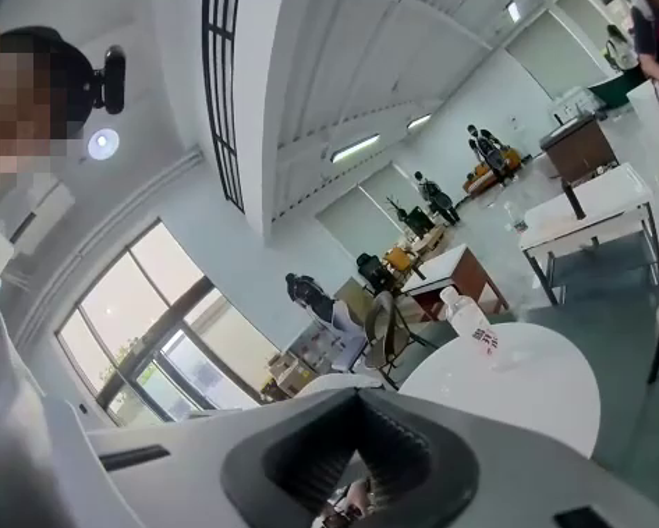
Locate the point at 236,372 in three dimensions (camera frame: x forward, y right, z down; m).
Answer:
(3.667, -1.862, 2.046)

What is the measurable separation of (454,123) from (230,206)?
229.79 inches

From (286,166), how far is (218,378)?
392.2 cm

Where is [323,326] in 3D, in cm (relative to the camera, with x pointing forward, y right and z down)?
(350.7, -11.1, 106.7)

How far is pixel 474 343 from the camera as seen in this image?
33.1cm

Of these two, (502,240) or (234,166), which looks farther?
(234,166)

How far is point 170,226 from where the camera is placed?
4.022m

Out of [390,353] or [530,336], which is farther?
[390,353]

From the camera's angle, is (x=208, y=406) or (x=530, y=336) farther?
(x=208, y=406)

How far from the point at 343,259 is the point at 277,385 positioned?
2781 millimetres

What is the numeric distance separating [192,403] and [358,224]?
518.2 centimetres

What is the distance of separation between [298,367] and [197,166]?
4.868 meters

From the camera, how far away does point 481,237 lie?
3062 mm

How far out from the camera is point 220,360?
3659 millimetres

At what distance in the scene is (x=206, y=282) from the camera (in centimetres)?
403.6

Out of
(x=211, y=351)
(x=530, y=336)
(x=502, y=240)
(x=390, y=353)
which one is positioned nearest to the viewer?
(x=530, y=336)

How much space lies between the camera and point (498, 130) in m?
3.778

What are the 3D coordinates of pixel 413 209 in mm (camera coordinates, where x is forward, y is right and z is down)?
(5101, 2112, -1438)

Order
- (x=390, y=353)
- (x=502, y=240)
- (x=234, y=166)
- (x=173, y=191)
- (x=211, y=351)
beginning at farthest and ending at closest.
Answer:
(x=173, y=191)
(x=211, y=351)
(x=234, y=166)
(x=502, y=240)
(x=390, y=353)

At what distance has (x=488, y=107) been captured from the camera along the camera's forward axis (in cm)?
360.3

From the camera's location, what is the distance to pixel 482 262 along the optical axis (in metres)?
2.460

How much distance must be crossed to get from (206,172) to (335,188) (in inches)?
118.45

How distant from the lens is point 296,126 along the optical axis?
7.992 feet
